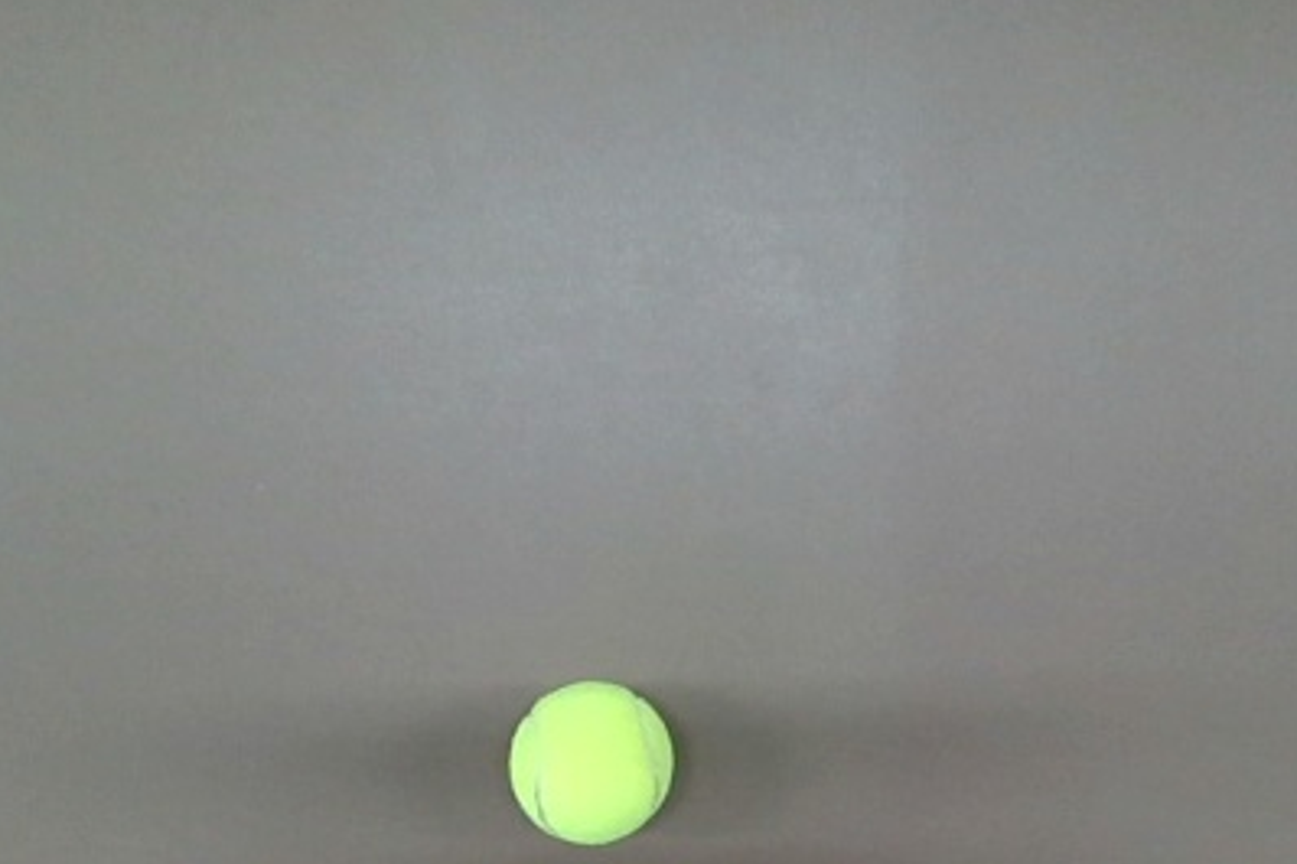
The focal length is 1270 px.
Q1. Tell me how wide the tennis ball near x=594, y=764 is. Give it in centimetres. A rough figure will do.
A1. 7

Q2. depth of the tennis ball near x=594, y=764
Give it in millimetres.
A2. 474

